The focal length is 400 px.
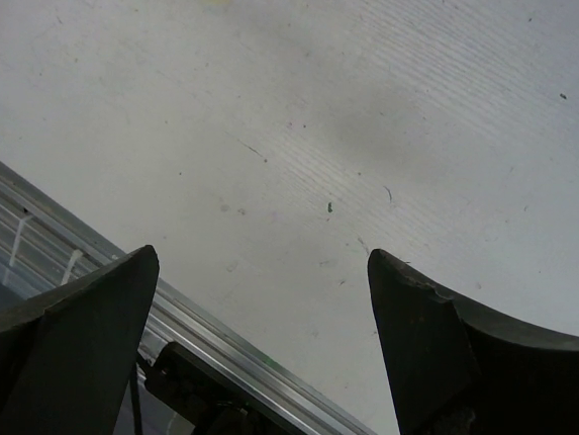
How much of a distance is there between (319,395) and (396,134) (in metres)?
0.242

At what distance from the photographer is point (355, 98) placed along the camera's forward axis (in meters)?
0.279

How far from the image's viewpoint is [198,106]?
310 mm

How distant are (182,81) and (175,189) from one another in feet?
0.294

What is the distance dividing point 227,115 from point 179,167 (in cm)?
6.3

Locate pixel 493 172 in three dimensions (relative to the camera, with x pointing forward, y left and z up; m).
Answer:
(0.271, -0.139, 0.031)

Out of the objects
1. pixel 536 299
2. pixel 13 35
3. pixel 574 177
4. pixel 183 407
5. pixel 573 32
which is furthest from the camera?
pixel 183 407

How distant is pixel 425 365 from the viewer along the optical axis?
0.311 ft

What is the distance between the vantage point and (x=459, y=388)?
0.255 ft

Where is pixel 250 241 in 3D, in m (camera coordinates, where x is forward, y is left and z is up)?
(0.334, 0.033, -0.020)

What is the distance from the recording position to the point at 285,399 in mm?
378

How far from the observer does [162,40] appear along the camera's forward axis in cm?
30.2

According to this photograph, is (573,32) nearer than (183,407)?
Yes

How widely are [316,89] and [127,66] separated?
0.516 feet

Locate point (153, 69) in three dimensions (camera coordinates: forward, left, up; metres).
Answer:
(0.311, 0.109, 0.118)

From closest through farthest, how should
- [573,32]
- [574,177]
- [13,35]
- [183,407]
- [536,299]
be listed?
1. [573,32]
2. [574,177]
3. [536,299]
4. [13,35]
5. [183,407]

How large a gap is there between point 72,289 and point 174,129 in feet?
0.802

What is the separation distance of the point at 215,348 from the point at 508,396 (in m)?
0.350

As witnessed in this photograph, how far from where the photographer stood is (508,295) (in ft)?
0.963

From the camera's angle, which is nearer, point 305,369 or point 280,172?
point 280,172

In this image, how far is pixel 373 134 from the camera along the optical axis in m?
0.284

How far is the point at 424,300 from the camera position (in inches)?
3.78

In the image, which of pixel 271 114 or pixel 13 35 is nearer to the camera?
pixel 271 114
